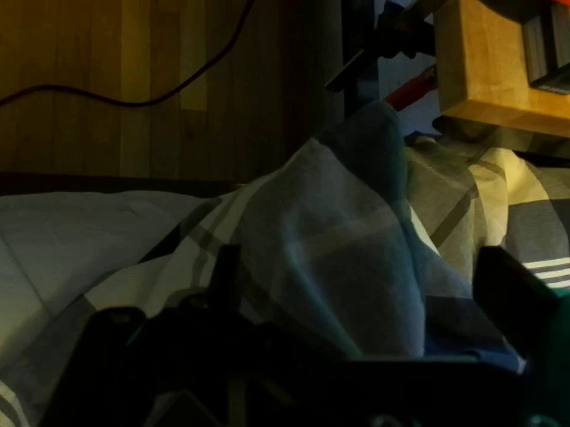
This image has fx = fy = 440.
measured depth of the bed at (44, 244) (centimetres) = 28.9
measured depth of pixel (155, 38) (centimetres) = 99.0
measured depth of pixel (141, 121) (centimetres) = 94.4
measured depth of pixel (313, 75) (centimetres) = 111.7
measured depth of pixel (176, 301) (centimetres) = 24.7
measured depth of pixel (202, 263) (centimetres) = 25.4
